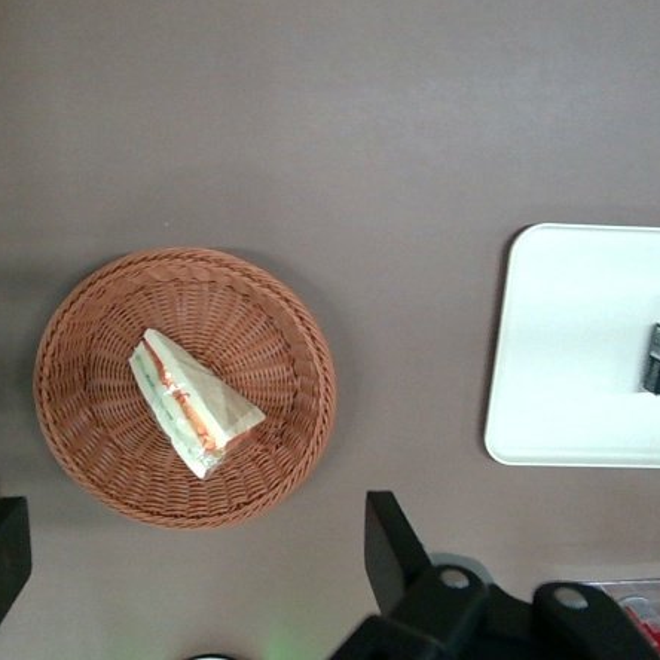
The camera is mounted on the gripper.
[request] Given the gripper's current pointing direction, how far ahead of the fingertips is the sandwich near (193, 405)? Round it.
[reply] Roughly 34 cm.
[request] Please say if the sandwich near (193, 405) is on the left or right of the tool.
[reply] Left, I think.
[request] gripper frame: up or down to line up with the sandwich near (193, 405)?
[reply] It's down.
